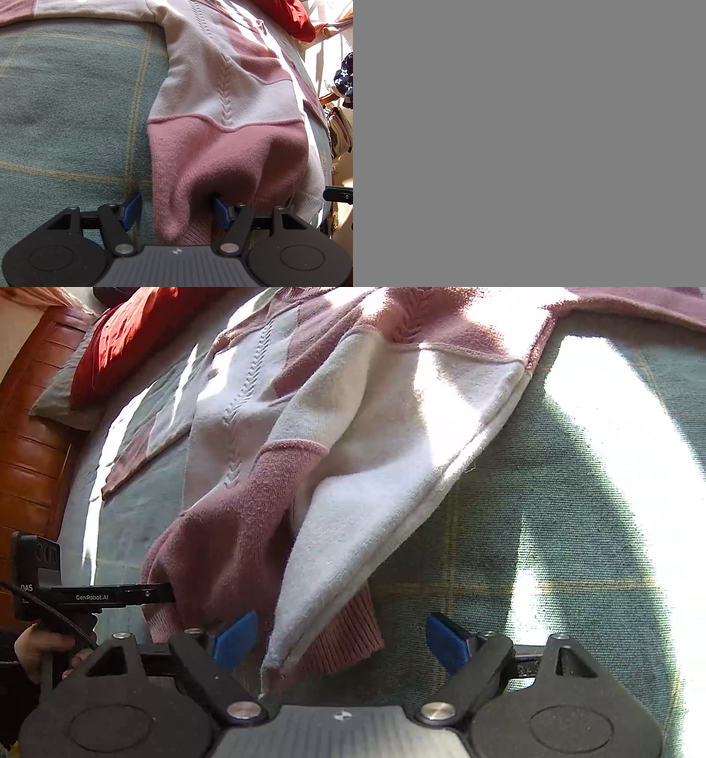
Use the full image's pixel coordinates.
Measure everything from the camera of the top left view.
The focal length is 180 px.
the spot at pixel (289, 51) camera distance: 51.5 cm
the green checked bed cover at (59, 99) z-depth: 13.5 cm
the spot at pixel (78, 30) depth estimate: 15.8 cm
